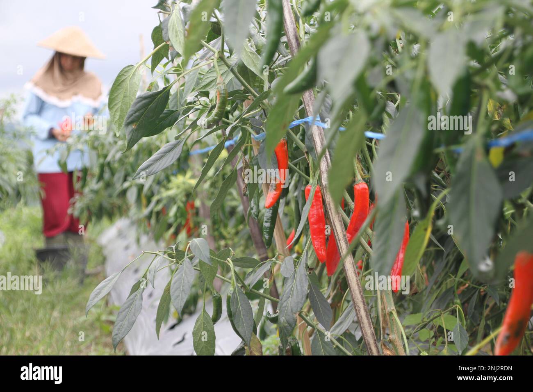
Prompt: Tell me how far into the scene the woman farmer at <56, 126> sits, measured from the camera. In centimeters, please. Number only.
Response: 493.1

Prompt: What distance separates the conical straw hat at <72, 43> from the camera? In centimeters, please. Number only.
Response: 488.9

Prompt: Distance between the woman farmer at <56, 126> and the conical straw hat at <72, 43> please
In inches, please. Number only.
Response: 21.4

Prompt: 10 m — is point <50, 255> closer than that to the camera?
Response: Yes

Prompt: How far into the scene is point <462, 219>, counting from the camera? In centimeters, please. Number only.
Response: 158.9

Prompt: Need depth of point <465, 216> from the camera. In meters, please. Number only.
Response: 1.588

